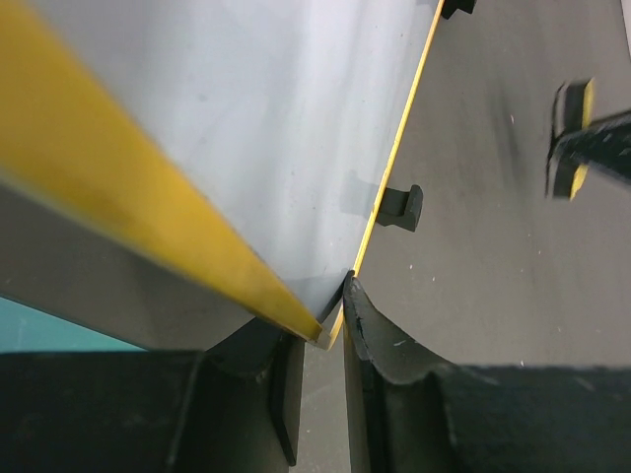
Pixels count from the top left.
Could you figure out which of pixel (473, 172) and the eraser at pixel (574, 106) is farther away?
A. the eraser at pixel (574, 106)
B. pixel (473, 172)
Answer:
B.
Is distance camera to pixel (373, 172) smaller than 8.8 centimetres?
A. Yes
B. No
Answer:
B.
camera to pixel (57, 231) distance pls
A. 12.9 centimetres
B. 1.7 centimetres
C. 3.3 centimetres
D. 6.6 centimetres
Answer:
A.
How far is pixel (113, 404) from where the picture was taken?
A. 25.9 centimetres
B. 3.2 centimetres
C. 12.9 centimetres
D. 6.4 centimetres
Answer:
B.
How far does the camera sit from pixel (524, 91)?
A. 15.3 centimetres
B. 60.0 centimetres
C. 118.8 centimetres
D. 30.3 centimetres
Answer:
D.
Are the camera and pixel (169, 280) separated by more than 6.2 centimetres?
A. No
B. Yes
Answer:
B.
